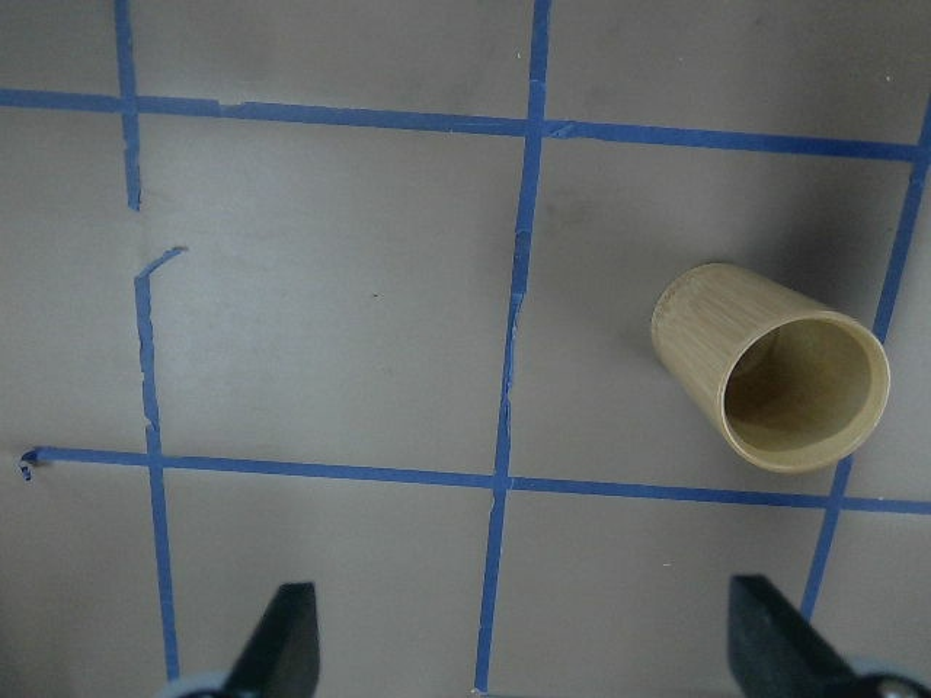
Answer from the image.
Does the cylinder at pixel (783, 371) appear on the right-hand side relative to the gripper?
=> Yes
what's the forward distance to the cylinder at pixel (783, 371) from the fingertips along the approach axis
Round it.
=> Estimated 0.23 meters.
